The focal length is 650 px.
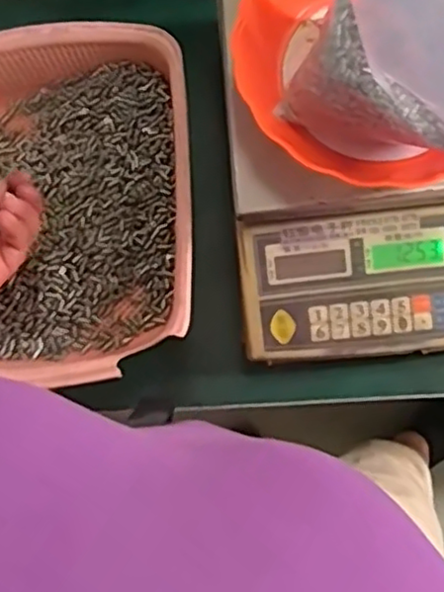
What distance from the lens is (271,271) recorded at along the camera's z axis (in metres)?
0.496

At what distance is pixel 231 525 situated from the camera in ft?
0.781

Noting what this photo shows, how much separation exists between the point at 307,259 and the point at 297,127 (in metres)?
0.099

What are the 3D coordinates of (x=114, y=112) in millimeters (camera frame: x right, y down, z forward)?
(-99, -169, 592)

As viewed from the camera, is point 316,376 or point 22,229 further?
point 316,376

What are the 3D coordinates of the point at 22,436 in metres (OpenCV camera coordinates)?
(-0.070, 0.047, 0.256)

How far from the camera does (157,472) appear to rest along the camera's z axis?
25.3 cm

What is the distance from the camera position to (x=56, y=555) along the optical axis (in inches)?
8.65

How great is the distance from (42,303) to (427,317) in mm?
311

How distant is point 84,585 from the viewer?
214 millimetres

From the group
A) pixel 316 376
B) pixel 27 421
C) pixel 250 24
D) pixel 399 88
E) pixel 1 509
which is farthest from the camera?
pixel 316 376

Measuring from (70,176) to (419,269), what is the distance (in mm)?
305

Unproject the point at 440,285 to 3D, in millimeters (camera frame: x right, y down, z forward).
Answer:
(166, -9, 490)

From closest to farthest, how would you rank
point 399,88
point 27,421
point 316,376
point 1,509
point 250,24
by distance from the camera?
point 1,509 < point 27,421 < point 399,88 < point 250,24 < point 316,376

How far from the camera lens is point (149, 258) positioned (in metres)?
0.571

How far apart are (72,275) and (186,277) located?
0.115m

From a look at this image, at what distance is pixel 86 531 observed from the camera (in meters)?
0.229

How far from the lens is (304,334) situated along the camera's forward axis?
0.509 meters

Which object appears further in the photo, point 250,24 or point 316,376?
point 316,376

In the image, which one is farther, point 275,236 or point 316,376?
point 316,376

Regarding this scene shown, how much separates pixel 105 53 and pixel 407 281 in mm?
330

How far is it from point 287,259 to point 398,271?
0.085 meters

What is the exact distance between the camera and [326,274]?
0.494 m
